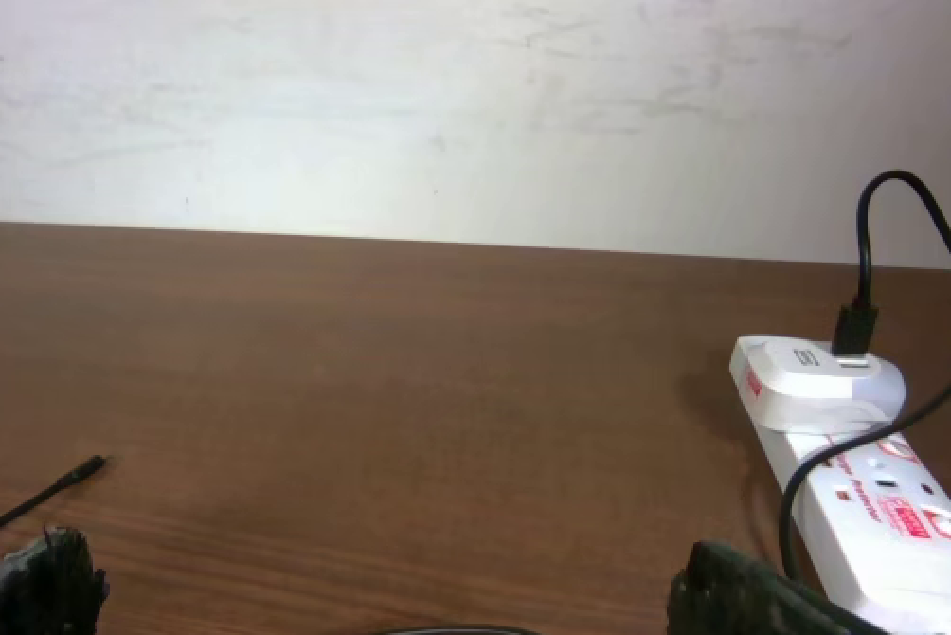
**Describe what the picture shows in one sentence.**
A brown wood-grain surface against a scuffed pale wall, with a white surge protector and a plugged-in adapter on the right, a black cable end on the left, and dark gripper fingers at the bottom corners.

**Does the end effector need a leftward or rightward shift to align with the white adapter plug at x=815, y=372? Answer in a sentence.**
Relative to the end effector, the white adapter plug at x=815, y=372 falls on the right.

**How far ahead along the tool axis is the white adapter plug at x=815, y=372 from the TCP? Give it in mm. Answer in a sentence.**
In the pointing direction, the distance still to close between the jaws and the white adapter plug at x=815, y=372 is 212 millimetres.

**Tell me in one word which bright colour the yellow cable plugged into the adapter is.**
Black

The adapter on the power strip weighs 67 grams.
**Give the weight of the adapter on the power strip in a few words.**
67 grams

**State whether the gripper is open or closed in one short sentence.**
The gripper is open.

